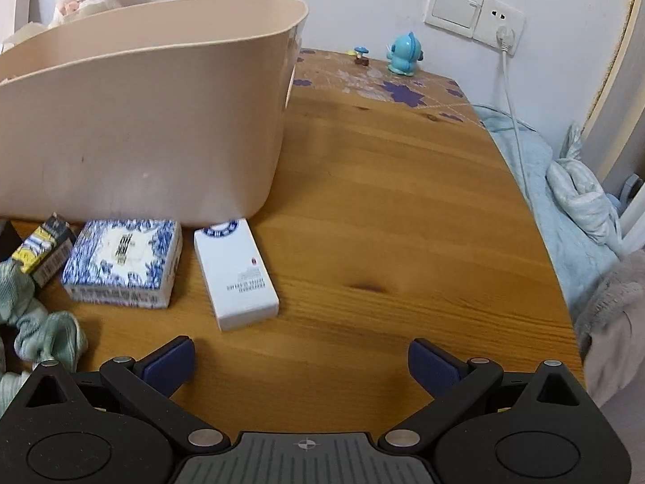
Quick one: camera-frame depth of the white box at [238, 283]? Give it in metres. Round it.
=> 0.16 metres
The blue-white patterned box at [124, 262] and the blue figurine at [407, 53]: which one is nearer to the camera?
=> The blue-white patterned box
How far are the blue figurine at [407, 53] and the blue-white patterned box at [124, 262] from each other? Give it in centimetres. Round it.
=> 47 centimetres
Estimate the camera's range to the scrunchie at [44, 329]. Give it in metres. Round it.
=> 0.12 metres
